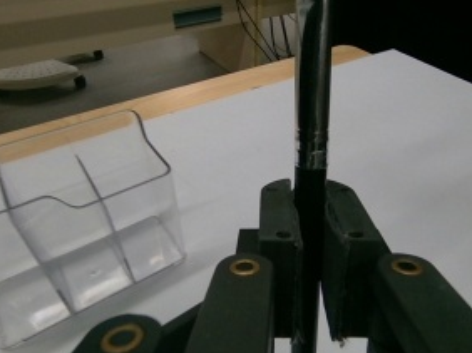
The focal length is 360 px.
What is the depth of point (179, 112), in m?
0.436
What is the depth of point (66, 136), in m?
0.227
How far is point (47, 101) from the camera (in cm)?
165.2
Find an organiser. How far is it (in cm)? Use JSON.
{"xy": [46, 225], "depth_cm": 18.8}
